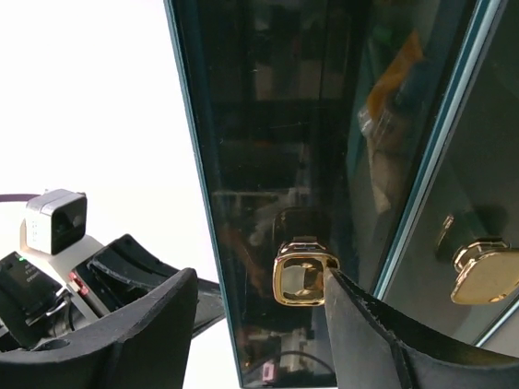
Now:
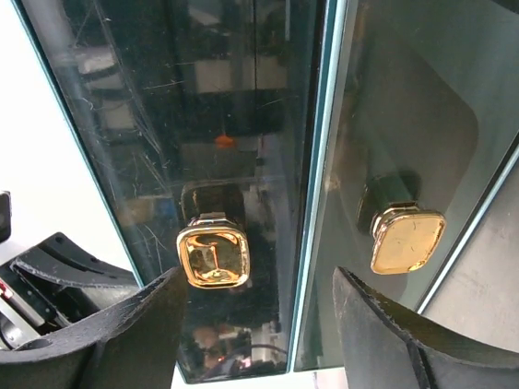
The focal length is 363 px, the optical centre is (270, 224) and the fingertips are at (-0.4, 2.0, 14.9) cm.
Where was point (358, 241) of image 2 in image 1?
[435, 268]
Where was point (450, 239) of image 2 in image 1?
out of view
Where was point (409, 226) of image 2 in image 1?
[498, 262]
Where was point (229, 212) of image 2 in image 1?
[318, 235]
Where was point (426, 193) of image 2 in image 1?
[510, 229]
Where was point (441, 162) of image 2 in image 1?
out of view
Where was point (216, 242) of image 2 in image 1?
[307, 265]
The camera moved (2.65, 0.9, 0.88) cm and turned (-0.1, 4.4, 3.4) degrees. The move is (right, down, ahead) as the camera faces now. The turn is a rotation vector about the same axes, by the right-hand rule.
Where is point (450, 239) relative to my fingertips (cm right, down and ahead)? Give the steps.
Match in image 1: out of view, so can't triangulate
Depth: about 17.8 cm
Right of the camera = (x - centre x) * depth / focal length = (450 - 270) * 17.8 / 363 = 8.8 cm
Down from the camera = (y - centre y) * depth / focal length = (239 - 224) * 17.8 / 363 = 0.7 cm
From the fingertips = (right, down, depth) - fingertips = (8.8, 0.7, 17.8) - (-0.4, 2.0, 14.9) = (9.2, -1.3, 2.9) cm
Between the fingers? no
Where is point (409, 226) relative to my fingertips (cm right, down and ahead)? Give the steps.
Match in image 1: (498, 262)
Lens distortion: small
Without the rotation = (498, 262) rotated by (0.1, -4.4, -3.4) degrees = (463, 248)
Disparity in x = 463 - 409 = 54 px
Pixels from centre = 463 - 270 = 193 px
Depth = (focal length * move right - pixels from centre * move ahead) / disparity = (363 * 2.65 - 193 * 0.88) / 54 = (961.95 - 169.84) / 54 = 792.11 / 54 = 14.7 cm
Right of the camera = (x - centre x) * depth / focal length = (409 - 270) * 14.7 / 363 = 5.6 cm
Down from the camera = (y - centre y) * depth / focal length = (226 - 224) * 14.7 / 363 = 0.1 cm
From the fingertips = (right, down, depth) - fingertips = (5.6, 0.1, 14.7) - (-0.4, 2.0, 14.9) = (6.0, -1.9, -0.2) cm
Between the fingers? no
